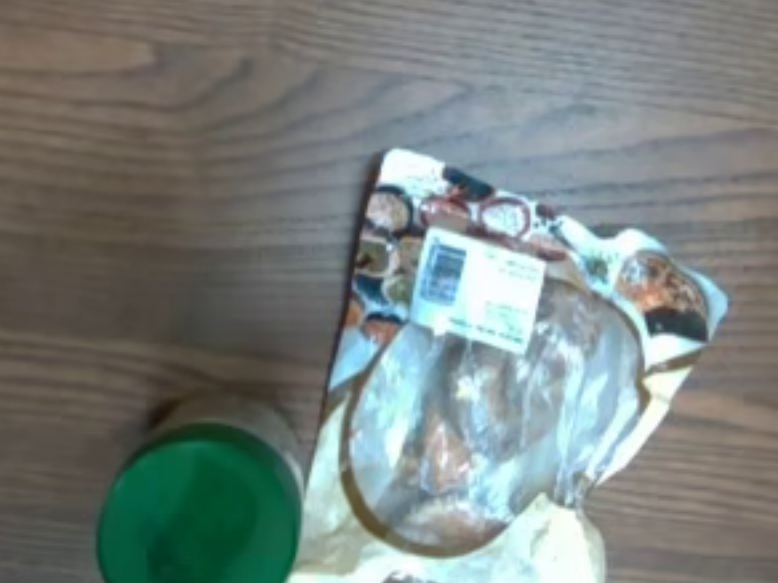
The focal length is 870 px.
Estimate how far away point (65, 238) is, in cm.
35.3
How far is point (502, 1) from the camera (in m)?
0.37
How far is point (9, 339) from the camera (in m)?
0.35
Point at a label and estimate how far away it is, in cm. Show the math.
Position in the image: (483, 280)
Edge pixels: (418, 274), (536, 307)
Size in the image = √((536 − 418)² + (307 − 274)²) = 123 px
Actual size ≈ 4.8 cm
Depth = focal length × actual size ÷ size in the image = 870 × 4.8 ÷ 123 = 34.0 cm
